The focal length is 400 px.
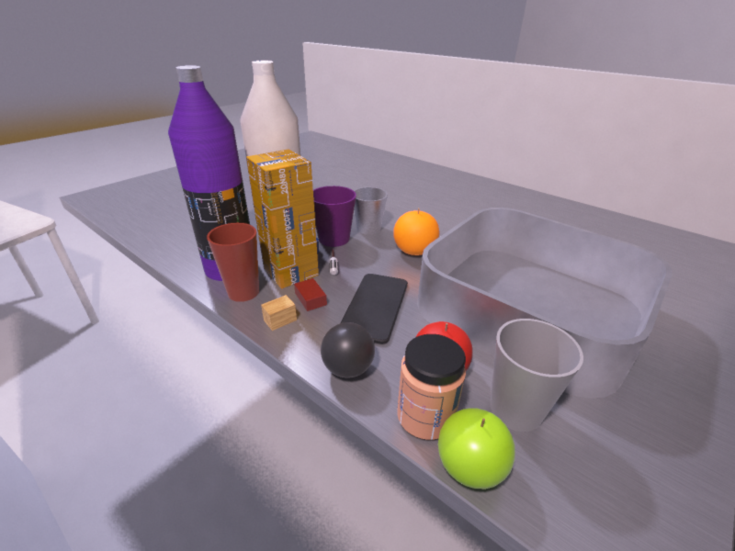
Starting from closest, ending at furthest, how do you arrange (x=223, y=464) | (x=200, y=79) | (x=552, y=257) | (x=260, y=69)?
(x=200, y=79) < (x=260, y=69) < (x=552, y=257) < (x=223, y=464)

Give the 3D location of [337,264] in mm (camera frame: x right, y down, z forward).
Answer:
(-52, -20, 691)

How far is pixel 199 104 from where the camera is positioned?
52.7 cm

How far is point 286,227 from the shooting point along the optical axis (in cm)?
59.4

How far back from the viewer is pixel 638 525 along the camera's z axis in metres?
0.36

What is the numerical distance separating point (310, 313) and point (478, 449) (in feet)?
1.05

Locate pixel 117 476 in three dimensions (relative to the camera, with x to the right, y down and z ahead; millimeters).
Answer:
(-703, 564, 1121)

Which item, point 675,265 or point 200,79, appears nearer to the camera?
point 200,79

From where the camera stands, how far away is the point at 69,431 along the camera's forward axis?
4.049 ft

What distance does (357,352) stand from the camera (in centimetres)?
45.8

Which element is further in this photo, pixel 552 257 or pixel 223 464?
pixel 223 464

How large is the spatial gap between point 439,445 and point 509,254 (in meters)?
0.45

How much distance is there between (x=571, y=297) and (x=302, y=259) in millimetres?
431

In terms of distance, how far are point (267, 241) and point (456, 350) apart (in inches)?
14.05

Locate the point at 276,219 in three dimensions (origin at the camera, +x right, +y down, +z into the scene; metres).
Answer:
(-0.132, -0.081, 0.578)

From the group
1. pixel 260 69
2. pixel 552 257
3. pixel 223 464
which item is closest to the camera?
pixel 260 69

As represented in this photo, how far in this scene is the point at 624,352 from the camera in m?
0.43

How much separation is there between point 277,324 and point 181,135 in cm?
28.4

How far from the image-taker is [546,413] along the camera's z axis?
0.42 metres

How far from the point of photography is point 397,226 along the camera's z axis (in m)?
0.71

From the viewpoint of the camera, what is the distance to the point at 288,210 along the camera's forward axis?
22.92 inches

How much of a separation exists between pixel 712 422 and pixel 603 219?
53.2 cm

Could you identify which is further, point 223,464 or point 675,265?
point 223,464
